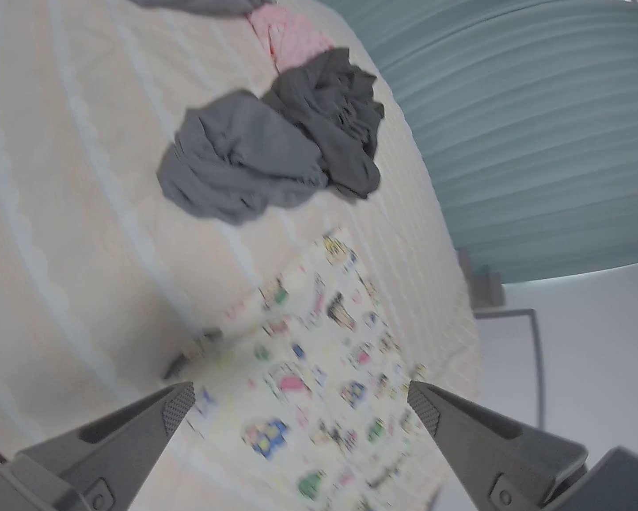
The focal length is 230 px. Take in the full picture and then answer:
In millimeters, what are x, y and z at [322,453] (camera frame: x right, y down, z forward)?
(9, 243, 224)

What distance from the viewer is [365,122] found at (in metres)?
0.377

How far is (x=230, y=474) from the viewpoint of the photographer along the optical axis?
15.0cm

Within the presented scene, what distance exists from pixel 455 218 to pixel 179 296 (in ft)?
5.626

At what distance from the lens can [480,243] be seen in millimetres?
1493

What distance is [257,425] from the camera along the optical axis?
0.555 ft

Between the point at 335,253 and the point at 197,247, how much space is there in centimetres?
19.7

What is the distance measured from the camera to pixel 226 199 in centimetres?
19.3

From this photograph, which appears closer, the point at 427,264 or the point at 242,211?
the point at 242,211

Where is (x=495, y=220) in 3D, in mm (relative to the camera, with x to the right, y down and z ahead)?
(1191, -248, 1335)

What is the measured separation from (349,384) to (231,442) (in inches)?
7.80

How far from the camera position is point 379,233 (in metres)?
0.471

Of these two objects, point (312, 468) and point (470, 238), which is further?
point (470, 238)

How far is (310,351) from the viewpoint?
25.9 cm

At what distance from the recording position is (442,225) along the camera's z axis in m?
1.102

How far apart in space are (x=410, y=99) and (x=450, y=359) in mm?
1357

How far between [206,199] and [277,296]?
0.117 metres

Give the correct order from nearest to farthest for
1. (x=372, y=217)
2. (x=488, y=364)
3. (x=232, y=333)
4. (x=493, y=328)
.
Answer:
(x=232, y=333), (x=372, y=217), (x=488, y=364), (x=493, y=328)

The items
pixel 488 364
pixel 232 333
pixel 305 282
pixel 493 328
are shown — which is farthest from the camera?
pixel 493 328

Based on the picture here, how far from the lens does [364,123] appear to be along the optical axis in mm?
374

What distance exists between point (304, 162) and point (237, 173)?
7.7 centimetres

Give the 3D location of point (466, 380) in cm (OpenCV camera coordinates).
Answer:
(58.2, 46.8, 72.9)

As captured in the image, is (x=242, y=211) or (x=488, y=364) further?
(x=488, y=364)
